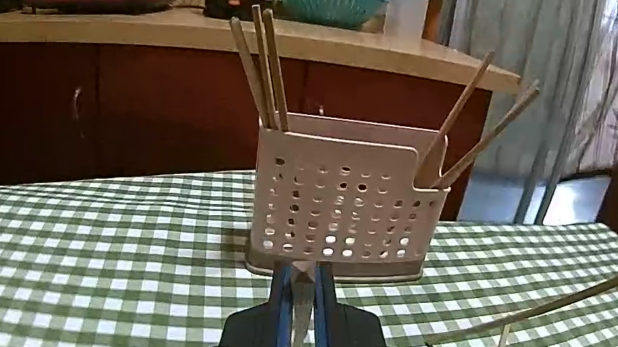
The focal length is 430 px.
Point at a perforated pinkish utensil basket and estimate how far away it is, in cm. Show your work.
Location: (337, 195)
Endpoints: (255, 190), (441, 210)
Size in pixels = √((441 - 255)² + (210 - 190)²) = 187 px
True size ≈ 17.6 cm
Depth = focal length · true size / size in pixels = 430 · 17.6 / 187 = 40.5 cm
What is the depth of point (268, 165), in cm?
36.2
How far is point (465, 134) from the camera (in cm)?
80.0
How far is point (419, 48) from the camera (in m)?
0.851
